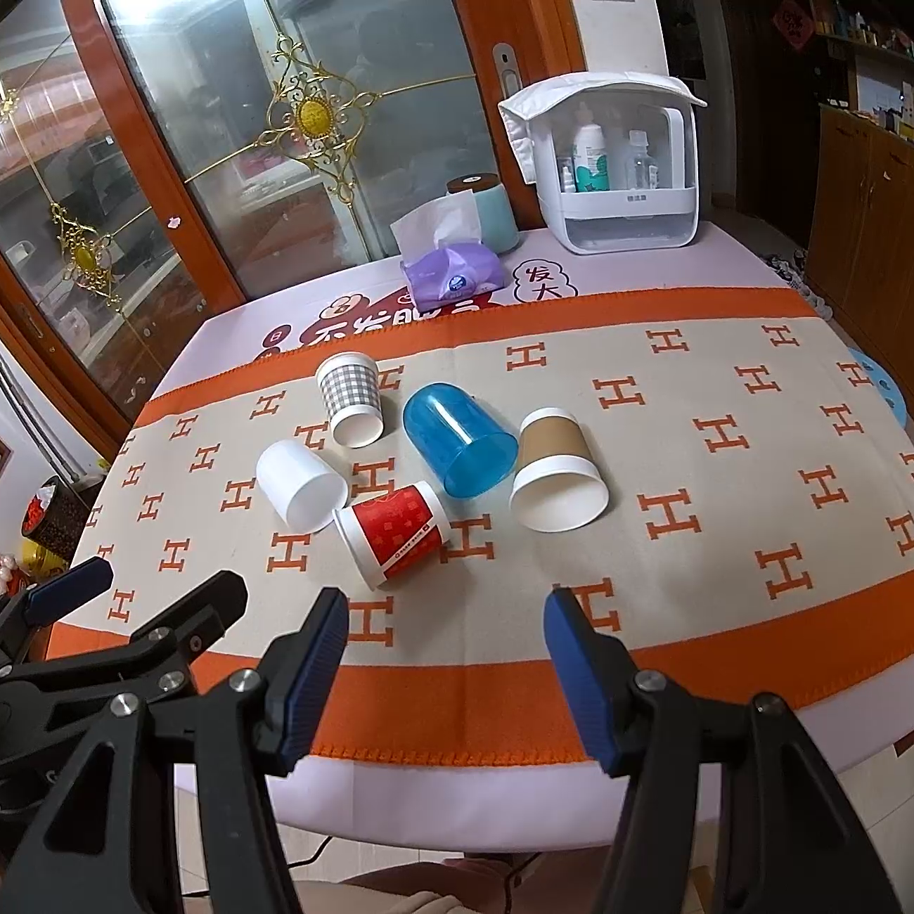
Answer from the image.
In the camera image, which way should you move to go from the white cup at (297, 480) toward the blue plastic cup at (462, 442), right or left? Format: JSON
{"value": "right"}
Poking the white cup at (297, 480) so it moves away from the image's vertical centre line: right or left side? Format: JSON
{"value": "right"}
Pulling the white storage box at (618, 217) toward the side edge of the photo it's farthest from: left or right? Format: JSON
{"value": "left"}
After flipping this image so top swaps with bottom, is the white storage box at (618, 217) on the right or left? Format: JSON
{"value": "right"}
